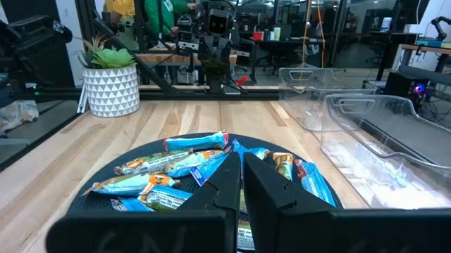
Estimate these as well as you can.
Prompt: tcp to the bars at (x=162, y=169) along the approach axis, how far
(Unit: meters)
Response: approximately 0.225 meters

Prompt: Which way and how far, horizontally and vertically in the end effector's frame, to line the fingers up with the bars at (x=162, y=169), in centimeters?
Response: left: 11.0 centimeters, down: 14.2 centimeters

